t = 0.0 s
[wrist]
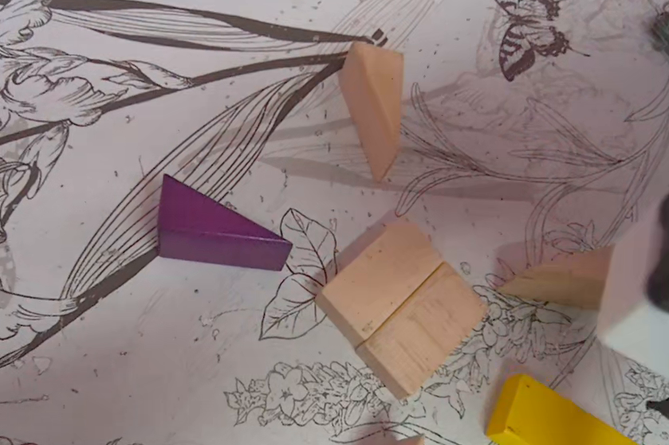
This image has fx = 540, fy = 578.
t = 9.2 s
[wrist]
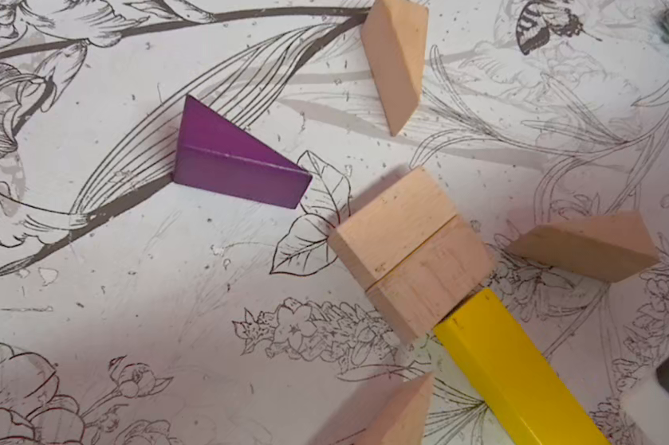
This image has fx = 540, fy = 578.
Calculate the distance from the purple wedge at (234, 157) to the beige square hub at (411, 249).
9.0 cm
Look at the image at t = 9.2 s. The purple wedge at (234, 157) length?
6.2 cm
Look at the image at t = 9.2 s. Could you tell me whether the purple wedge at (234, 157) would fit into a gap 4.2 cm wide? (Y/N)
Y
